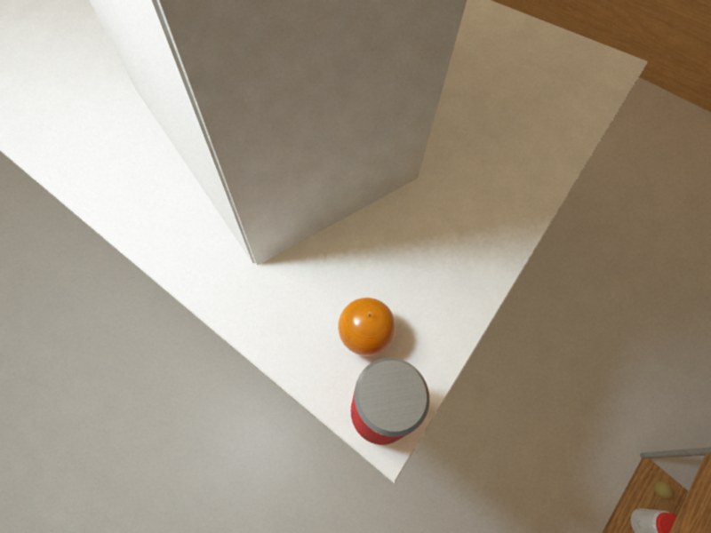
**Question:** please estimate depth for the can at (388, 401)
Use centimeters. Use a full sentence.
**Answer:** The can at (388, 401) sits 35.3 centimeters from the camera.

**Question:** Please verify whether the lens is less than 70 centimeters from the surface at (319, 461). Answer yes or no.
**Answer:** No

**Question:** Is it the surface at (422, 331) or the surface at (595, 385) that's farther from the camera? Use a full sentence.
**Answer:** Of the surface at (422, 331) and the surface at (595, 385), the one farther from the camera is the surface at (595, 385).

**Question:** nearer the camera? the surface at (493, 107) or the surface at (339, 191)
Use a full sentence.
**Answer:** Comparing the surface at (493, 107) and the surface at (339, 191), the smaller distance from the camera belongs to the surface at (339, 191).

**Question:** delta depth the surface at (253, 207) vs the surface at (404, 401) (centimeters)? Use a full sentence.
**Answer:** Relative to the camera, the surface at (253, 207) is deeper than the surface at (404, 401) by 9.3 centimeters.

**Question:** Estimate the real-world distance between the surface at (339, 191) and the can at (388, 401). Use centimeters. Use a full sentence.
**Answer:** Taking depth into account, the surface at (339, 191) and the can at (388, 401) are 30.1 centimeters apart.

